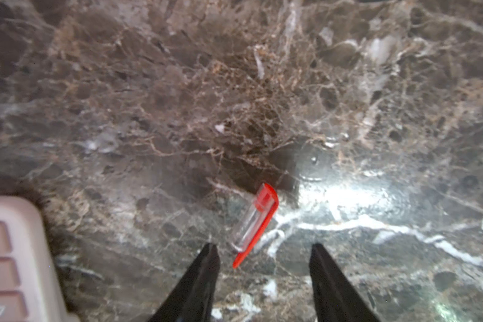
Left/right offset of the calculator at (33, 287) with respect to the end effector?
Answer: 10.9 cm left to line up with the calculator at (33, 287).
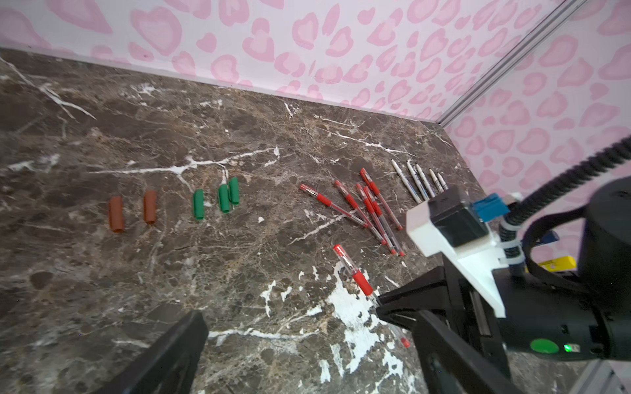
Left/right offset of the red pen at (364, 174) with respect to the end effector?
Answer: 13.5 cm right to line up with the red pen at (364, 174).
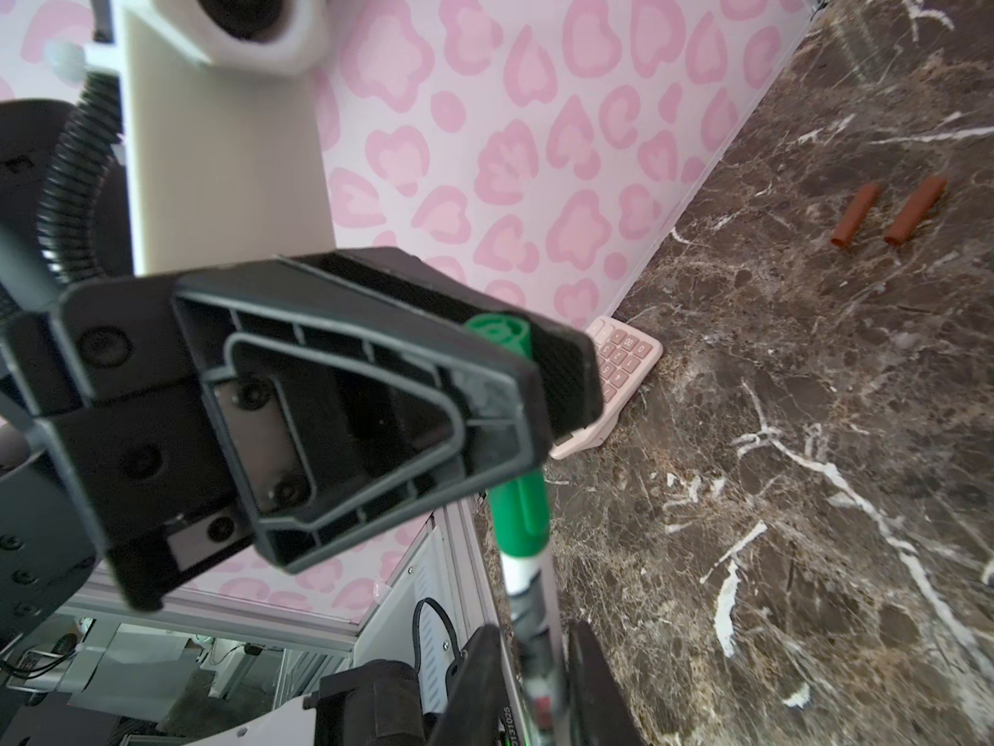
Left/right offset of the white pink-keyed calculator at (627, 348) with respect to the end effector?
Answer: 10.1 cm right to line up with the white pink-keyed calculator at (627, 348).
